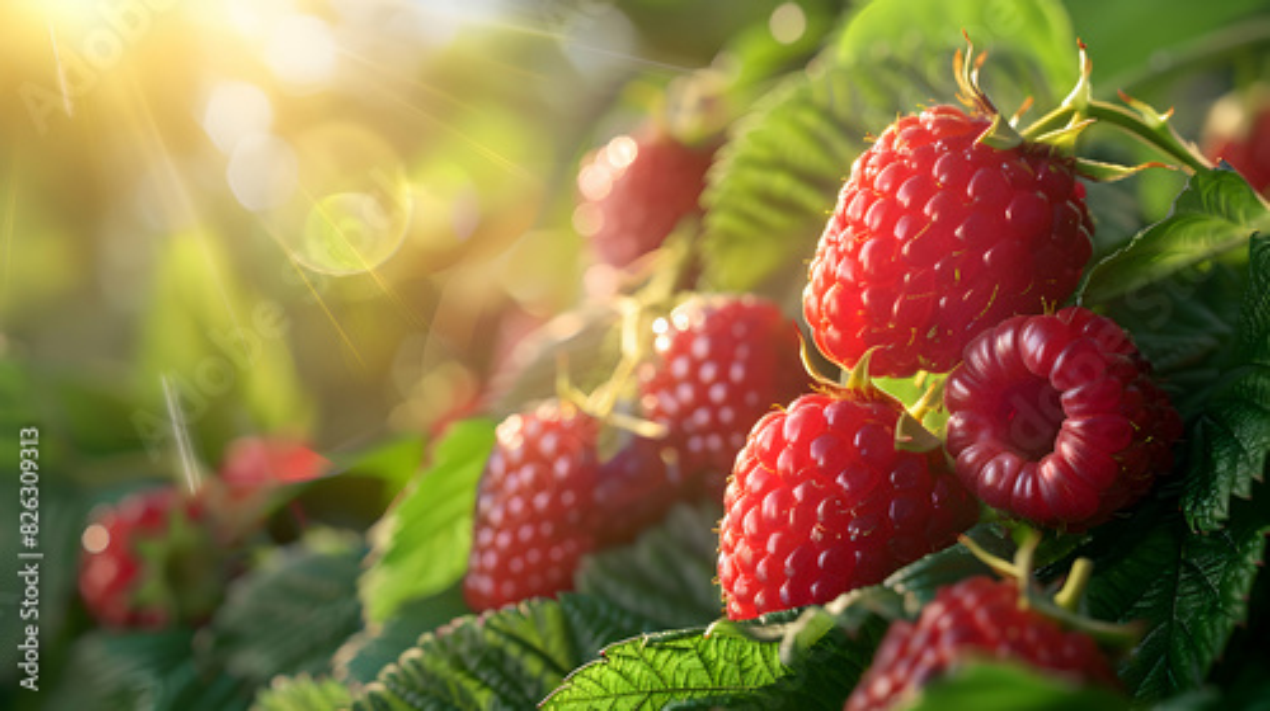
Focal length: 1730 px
depth to the green stem at x=1149, y=133 - 12.2 cm.
more distant of the ripe red raspberry at x=943, y=245 / the spot at pixel x=923, y=64 - The spot at pixel x=923, y=64.
farthest of the spot at pixel x=293, y=598 and the spot at pixel x=880, y=326 - The spot at pixel x=293, y=598.
measured depth of the spot at pixel x=1131, y=39 - 17.9 cm.
real distance the ripe red raspberry at x=943, y=245 to the green stem at x=1149, y=133 - 1.7 cm.
